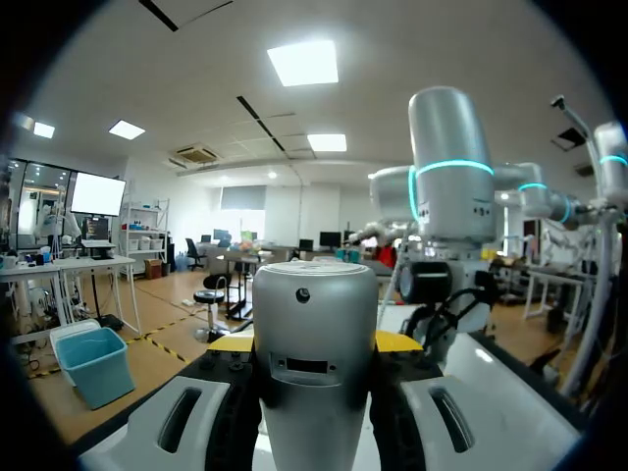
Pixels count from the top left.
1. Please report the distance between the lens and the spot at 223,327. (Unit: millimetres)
1943 millimetres
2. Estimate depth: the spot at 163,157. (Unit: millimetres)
3232 millimetres
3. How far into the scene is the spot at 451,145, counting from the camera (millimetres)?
161 millimetres
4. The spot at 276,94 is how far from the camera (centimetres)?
192.2 centimetres
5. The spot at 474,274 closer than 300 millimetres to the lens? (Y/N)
Y
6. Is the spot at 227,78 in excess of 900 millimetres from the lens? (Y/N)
Y
